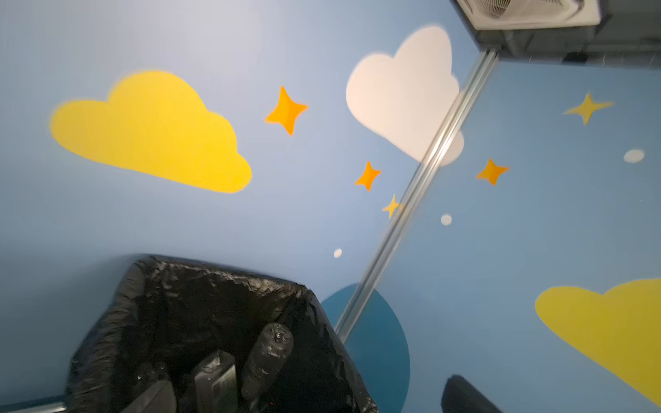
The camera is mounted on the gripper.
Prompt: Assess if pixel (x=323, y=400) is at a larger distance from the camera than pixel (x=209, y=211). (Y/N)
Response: N

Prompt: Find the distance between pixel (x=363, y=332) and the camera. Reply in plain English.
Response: It's about 799 millimeters away.

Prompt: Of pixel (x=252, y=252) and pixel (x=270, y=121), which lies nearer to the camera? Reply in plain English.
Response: The nearer one is pixel (x=270, y=121).

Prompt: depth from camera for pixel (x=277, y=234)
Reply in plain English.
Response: Approximately 540 millimeters.

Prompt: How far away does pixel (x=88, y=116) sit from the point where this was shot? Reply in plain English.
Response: Roughly 287 millimeters.

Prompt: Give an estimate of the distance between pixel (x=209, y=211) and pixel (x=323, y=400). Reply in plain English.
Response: I'd say 318 millimeters.

